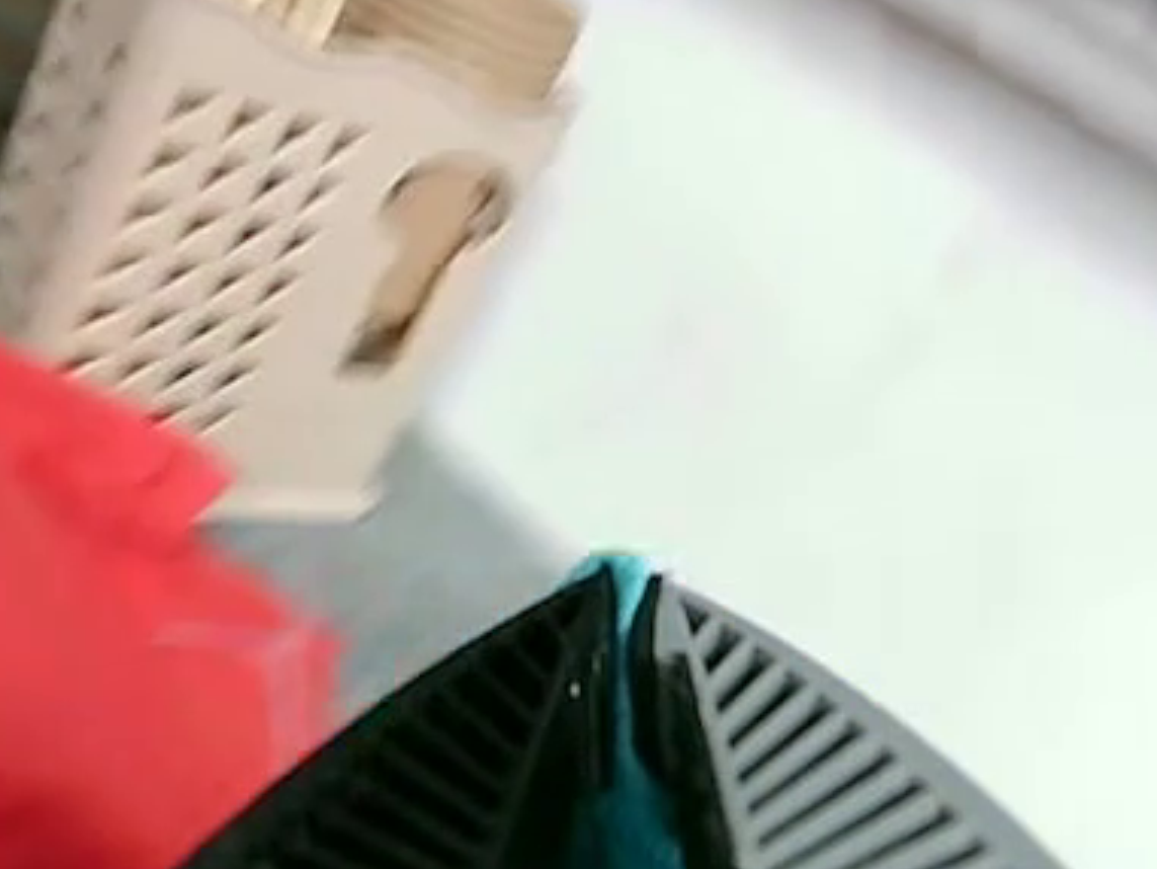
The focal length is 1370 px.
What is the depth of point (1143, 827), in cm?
46.7
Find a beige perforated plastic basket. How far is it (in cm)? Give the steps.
Location: (238, 226)
Edge pixels: (15, 125), (474, 282)
Apparent span = sqrt((474 - 15)^2 + (282 - 125)^2) = 485 px
Physical span ≈ 15.0 cm
Distance = focal length * physical span / apparent span = 1370 * 15.0 / 485 = 42.4 cm
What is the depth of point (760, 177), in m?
0.545
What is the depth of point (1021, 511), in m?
0.490
